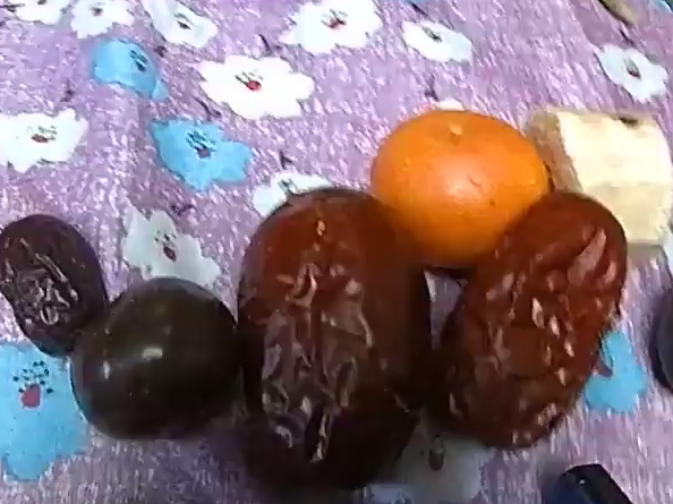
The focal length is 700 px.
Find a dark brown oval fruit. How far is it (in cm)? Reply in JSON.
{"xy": [45, 267], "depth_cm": 11.9}
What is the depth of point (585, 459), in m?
0.114
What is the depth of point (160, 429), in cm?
10.8
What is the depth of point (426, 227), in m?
0.122
